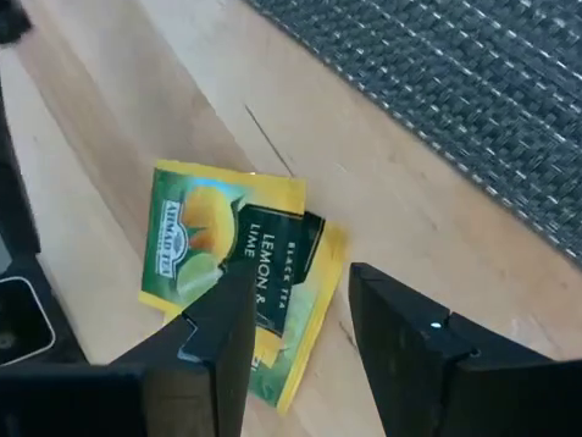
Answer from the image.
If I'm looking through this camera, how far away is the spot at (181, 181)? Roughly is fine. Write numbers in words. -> sixteen centimetres
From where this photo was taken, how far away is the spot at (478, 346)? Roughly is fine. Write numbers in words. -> seven centimetres
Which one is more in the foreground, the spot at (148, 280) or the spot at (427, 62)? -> the spot at (427, 62)
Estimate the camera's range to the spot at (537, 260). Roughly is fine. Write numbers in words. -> twelve centimetres
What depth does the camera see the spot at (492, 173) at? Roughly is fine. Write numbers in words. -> twelve centimetres
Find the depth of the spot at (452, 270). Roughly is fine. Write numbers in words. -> thirteen centimetres
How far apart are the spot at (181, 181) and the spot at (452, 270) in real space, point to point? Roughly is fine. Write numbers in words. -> eleven centimetres
